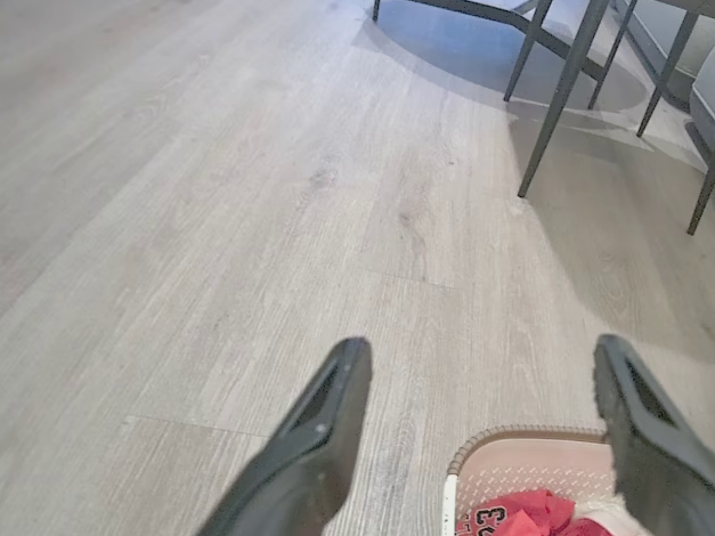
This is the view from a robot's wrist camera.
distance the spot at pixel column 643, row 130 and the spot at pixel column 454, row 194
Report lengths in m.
0.724 m
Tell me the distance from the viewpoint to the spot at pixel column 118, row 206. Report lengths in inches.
36.8 in
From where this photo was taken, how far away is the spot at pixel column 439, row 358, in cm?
75.0 cm
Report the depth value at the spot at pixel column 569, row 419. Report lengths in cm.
68.3 cm
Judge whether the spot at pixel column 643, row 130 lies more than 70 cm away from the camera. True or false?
True
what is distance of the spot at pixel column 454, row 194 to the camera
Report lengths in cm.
106.7 cm
